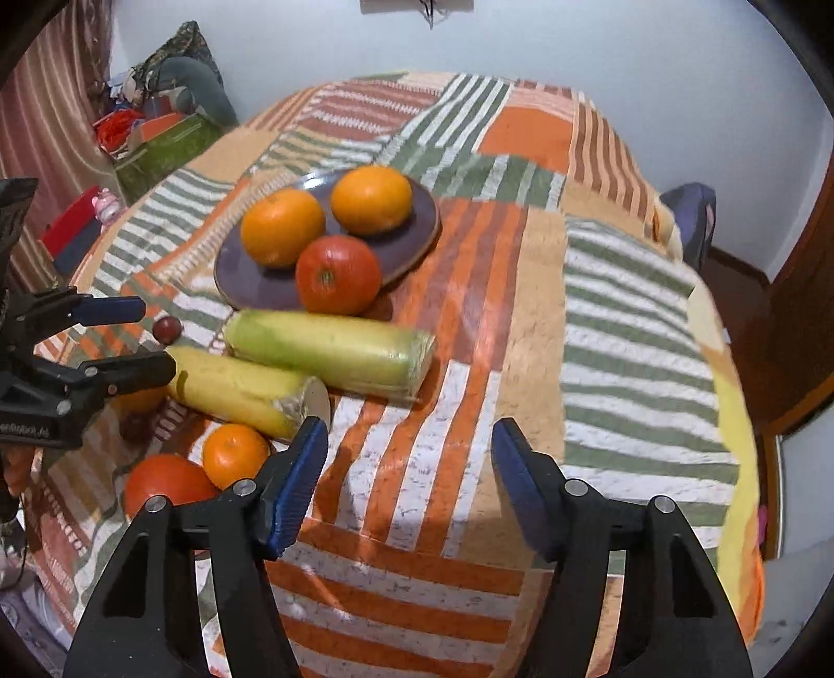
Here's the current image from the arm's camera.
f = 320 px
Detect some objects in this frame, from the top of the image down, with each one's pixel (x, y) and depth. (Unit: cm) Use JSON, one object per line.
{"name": "large orange fruit", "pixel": [371, 200], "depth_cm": 21.4}
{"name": "large orange fruit", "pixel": [274, 231], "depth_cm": 20.0}
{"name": "red tomato", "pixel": [338, 274], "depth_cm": 15.4}
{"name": "purple plate", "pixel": [243, 283], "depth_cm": 22.2}
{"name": "patterned tablecloth", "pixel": [556, 297], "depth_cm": 18.8}
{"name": "dark red grape", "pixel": [167, 330], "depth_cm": 19.0}
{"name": "large orange fruit", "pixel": [232, 452], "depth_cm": 12.1}
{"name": "red tomato", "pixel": [183, 481], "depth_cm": 10.3}

